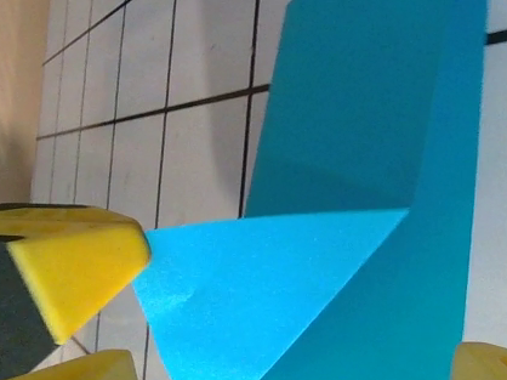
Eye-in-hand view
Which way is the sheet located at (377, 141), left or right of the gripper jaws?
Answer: Should be right.
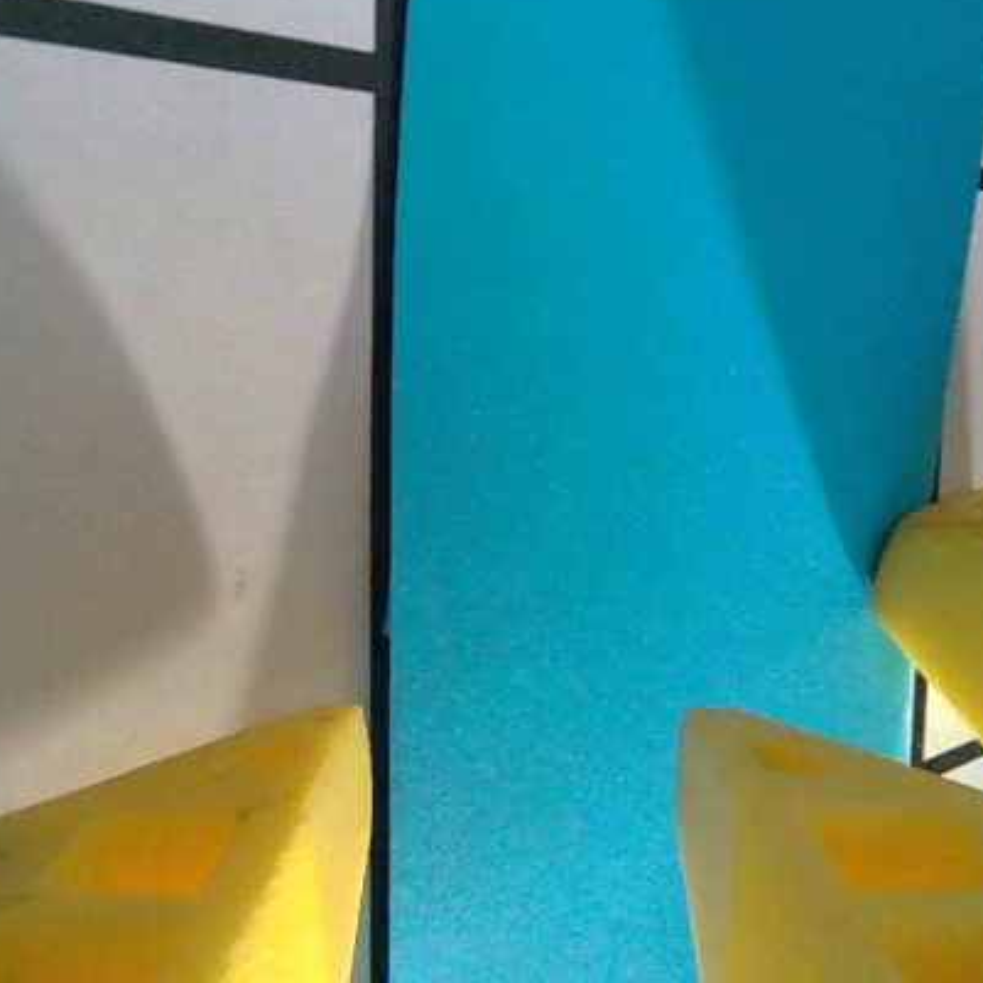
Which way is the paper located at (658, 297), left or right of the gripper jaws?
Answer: Should be right.
